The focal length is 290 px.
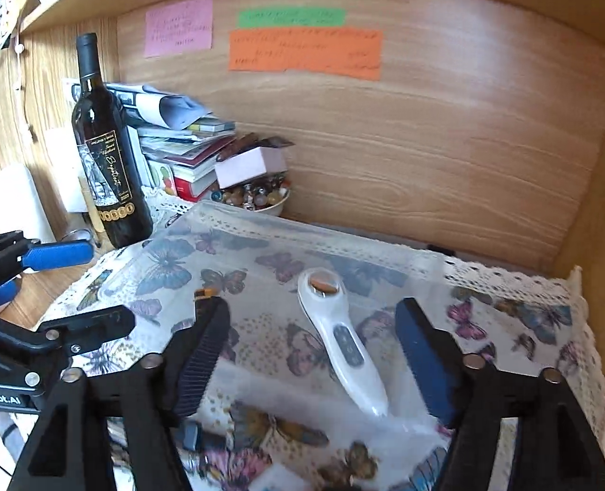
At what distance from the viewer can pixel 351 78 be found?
12.05 inches

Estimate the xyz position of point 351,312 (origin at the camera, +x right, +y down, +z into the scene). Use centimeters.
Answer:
(4.8, 6.7, 28.2)

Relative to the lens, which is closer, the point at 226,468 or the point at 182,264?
the point at 226,468

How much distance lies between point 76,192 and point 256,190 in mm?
312

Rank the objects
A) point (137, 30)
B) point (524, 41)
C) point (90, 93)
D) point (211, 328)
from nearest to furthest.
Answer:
point (211, 328) < point (524, 41) < point (90, 93) < point (137, 30)

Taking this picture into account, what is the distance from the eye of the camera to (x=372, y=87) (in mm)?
304

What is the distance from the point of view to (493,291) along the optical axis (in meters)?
0.29

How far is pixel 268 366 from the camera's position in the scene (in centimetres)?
23.4

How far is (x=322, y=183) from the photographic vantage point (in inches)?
15.89

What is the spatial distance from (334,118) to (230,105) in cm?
15.6

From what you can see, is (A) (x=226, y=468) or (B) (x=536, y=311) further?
(B) (x=536, y=311)

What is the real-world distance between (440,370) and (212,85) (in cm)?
43.9

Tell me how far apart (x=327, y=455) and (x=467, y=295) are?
23.0 centimetres

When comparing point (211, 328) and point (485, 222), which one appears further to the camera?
point (485, 222)

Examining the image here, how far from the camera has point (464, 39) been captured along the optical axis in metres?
0.23

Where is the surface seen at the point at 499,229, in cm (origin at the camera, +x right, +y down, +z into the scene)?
(27.2, -1.9, 33.9)

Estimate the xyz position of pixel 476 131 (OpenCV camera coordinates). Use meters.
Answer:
(0.207, -0.134, 0.284)

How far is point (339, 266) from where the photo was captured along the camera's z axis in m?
0.33

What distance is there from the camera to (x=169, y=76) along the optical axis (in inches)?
15.01

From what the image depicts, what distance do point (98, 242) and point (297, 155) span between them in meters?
0.33

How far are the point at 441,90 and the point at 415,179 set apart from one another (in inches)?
4.75

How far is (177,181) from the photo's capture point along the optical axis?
35.2 cm

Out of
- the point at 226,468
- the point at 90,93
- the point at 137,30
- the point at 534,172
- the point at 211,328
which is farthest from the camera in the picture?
the point at 137,30
